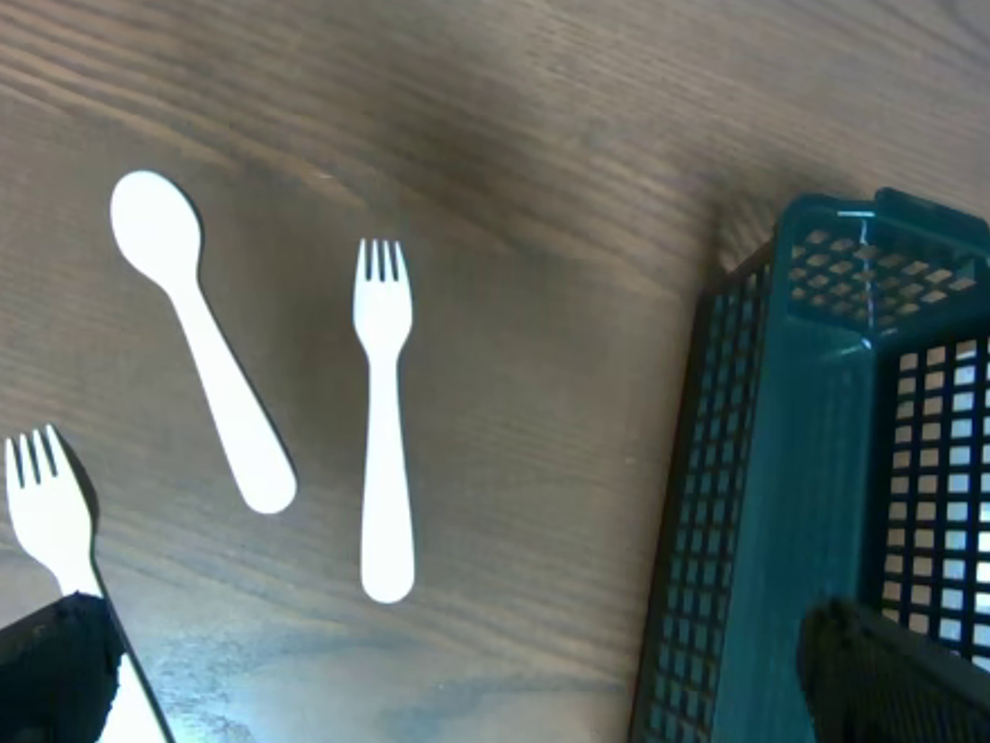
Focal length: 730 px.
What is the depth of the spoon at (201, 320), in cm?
32.1
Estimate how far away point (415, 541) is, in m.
0.316
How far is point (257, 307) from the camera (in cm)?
32.1
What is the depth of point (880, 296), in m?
0.333
